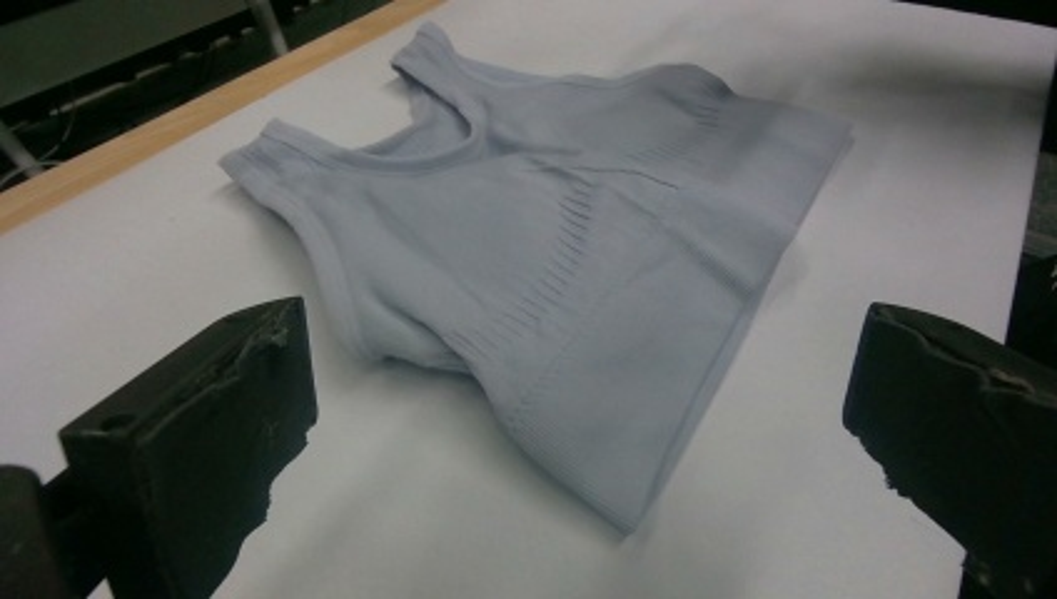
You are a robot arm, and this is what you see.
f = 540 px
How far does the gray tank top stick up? 4.1 centimeters
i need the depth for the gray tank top 24.7 centimeters
